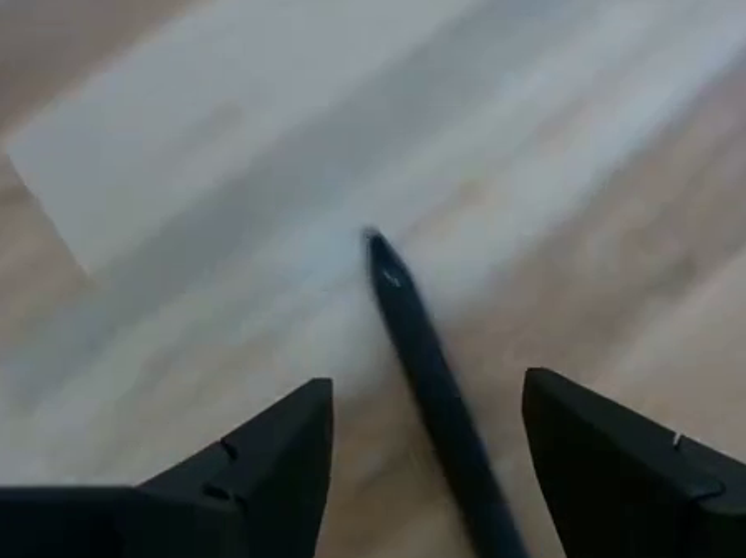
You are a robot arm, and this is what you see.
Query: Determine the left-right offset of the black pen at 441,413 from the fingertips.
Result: 0.1 inches to the right
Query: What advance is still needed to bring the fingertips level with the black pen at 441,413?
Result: 0.3 inches
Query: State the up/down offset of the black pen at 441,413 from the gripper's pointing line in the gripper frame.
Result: 0.3 inches down
